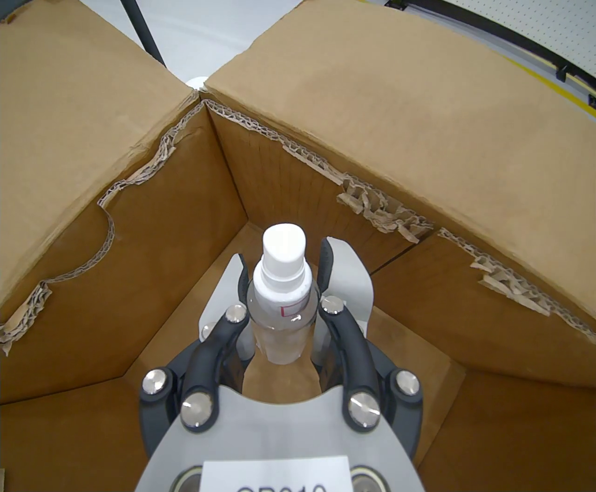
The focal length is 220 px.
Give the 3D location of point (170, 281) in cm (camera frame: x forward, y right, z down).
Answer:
(20.9, -11.3, 3.4)

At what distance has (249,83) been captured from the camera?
0.132 meters

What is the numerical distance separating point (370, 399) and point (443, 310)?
136 mm

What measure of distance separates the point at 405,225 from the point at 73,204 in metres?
0.170

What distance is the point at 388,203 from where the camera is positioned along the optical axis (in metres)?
0.118

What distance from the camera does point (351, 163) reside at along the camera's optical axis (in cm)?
11.4

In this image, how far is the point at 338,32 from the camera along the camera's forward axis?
144mm

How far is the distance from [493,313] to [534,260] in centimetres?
4.5

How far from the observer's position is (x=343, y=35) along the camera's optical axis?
5.61 inches

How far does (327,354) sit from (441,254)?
8.2 cm

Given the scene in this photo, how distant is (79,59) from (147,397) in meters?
0.186

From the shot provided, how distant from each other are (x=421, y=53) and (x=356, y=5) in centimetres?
7.1

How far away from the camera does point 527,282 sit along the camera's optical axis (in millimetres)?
95

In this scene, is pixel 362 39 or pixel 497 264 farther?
pixel 362 39

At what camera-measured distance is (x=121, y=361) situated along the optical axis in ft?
0.693

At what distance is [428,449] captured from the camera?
0.197 meters

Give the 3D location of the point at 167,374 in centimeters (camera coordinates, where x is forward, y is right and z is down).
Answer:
(6.7, -3.7, 3.9)

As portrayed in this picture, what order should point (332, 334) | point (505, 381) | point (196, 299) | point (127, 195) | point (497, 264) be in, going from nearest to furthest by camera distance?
point (332, 334)
point (497, 264)
point (127, 195)
point (505, 381)
point (196, 299)

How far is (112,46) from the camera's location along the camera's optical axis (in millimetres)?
125

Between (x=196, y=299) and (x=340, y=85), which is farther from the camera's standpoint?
(x=196, y=299)

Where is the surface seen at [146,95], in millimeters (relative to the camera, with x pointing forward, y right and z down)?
(123, -84, -87)

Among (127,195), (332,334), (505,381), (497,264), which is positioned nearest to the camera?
(332,334)

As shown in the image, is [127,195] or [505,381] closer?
[127,195]
